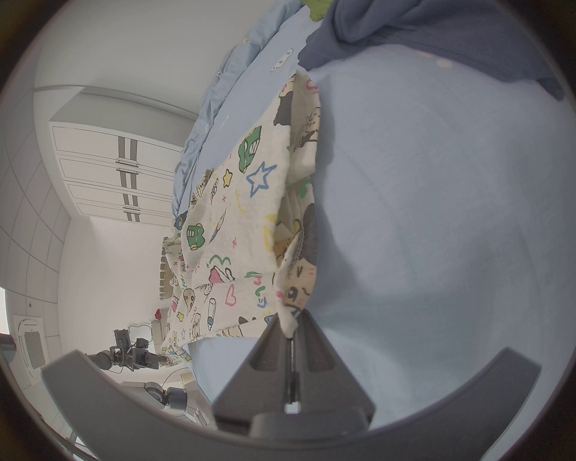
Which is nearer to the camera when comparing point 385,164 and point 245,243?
point 385,164

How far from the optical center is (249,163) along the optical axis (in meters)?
0.112

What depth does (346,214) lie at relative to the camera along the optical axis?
0.251 feet

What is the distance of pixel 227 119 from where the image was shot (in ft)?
1.060

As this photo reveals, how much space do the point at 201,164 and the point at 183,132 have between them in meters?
1.146

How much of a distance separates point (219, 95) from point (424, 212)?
2.279ft

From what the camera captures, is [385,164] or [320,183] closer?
[385,164]

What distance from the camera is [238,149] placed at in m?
0.138

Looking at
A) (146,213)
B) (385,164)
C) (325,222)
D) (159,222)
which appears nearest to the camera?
(385,164)

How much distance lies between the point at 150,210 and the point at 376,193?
2428 mm

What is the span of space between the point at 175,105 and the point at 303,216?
75.31 inches

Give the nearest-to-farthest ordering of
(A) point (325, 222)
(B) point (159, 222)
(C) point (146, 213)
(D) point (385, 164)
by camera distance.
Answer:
(D) point (385, 164) < (A) point (325, 222) < (C) point (146, 213) < (B) point (159, 222)

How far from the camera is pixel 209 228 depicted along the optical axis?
0.209 metres

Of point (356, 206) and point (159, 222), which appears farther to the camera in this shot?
point (159, 222)

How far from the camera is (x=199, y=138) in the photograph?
57.4cm

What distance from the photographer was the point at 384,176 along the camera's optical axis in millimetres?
64

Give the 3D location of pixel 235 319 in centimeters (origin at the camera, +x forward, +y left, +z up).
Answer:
(12.4, 4.6, -7.9)

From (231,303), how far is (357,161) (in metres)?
0.150

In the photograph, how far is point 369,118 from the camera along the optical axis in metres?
0.070

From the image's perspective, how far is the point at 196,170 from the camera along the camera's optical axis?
0.546 m

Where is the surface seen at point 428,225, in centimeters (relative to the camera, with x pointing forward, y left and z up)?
(4.8, -5.5, 0.2)

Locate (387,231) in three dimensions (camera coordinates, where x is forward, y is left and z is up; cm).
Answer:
(6.1, -4.4, 0.0)

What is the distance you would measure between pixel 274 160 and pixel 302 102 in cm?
5.4
